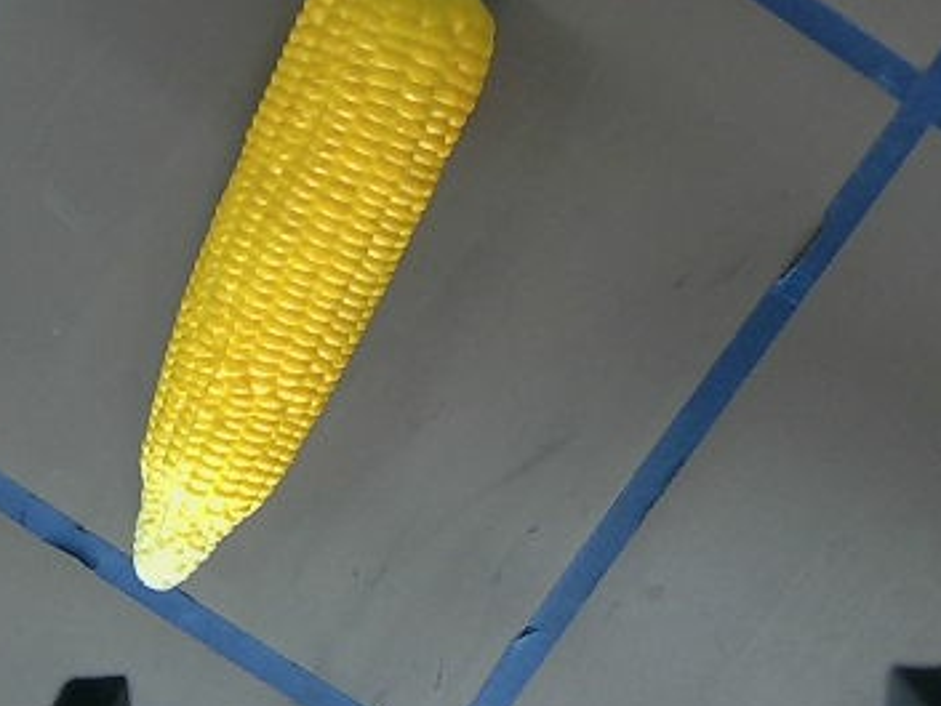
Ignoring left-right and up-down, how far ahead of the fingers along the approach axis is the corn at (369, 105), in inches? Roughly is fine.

~6 in

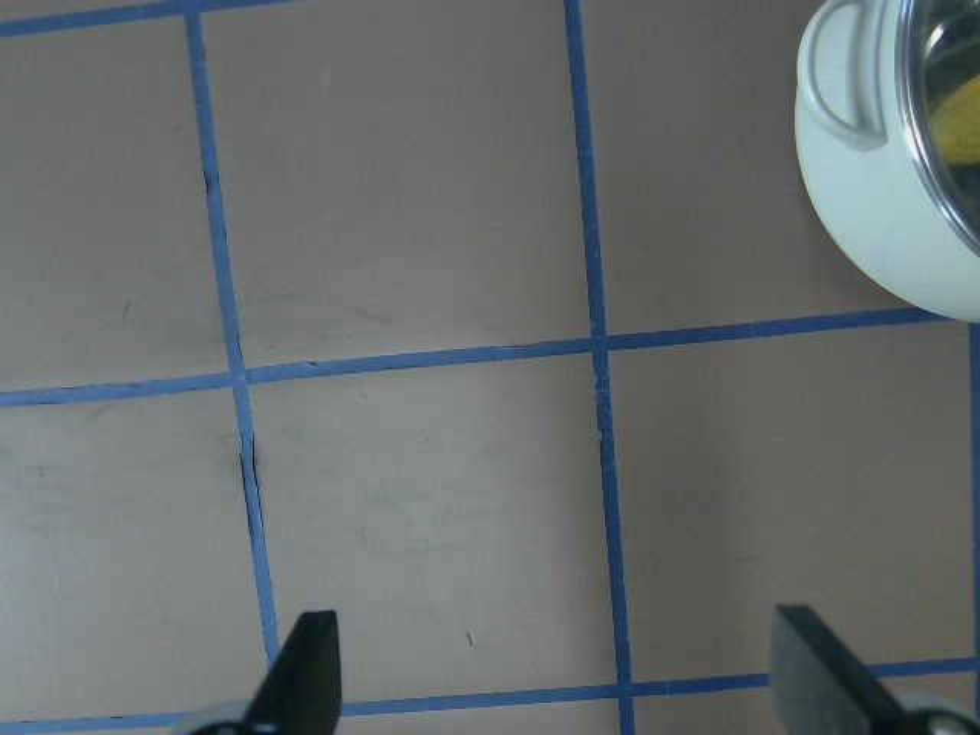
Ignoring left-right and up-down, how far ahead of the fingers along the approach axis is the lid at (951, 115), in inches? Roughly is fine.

~8 in

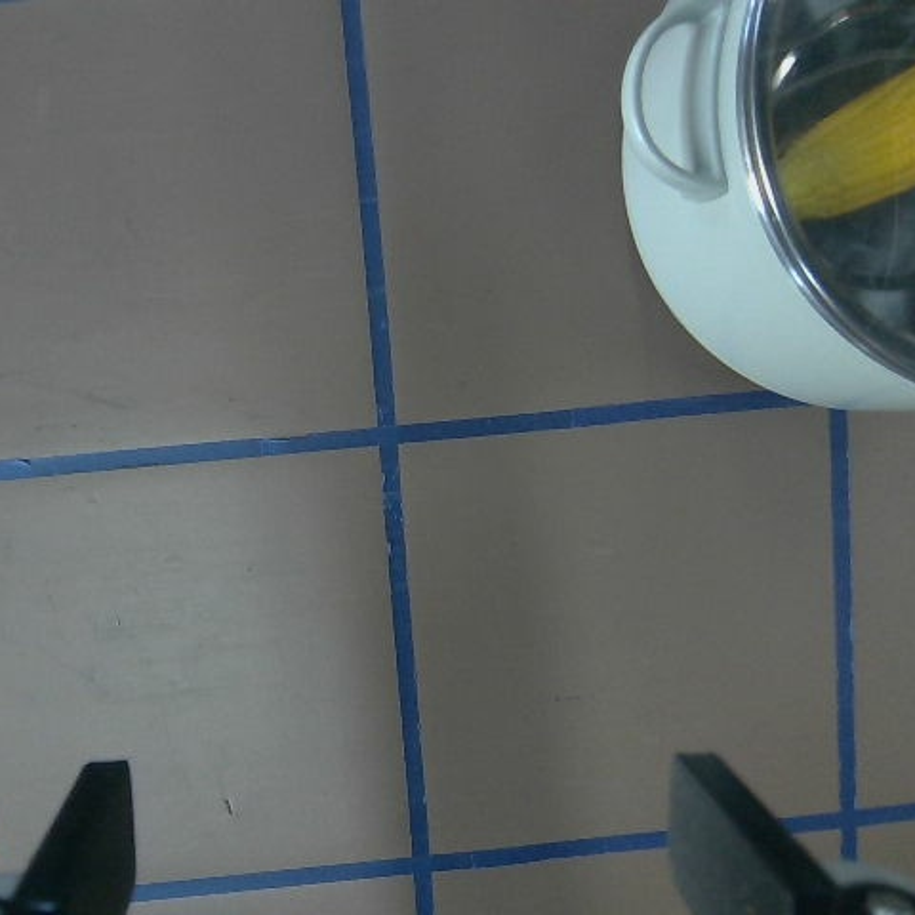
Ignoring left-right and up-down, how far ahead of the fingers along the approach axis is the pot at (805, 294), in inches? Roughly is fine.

~7 in

